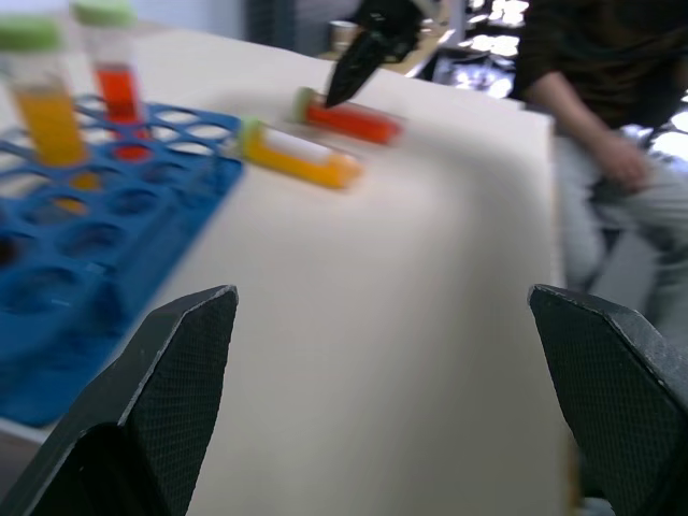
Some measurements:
In this picture, how far from the camera is the spot at (170, 338)? (Unit: cm)
Roughly 6.9 cm from the viewpoint.
Which one is closer up, the spot at (230, 295) or the spot at (69, 238)?
The spot at (230, 295), I think.
Quick one: depth of the spot at (616, 30)? (Unit: cm)
I'd say 93.2 cm.
Tell me the distance from the viewpoint to the spot at (24, 332). (Unit: cm)
16.2 cm from the camera.
The spot at (194, 345) is less than 4 cm from camera, true?
No
Along the viewing direction, how far away is the spot at (663, 472)? (Unit: cm)
Its depth is about 6.1 cm.
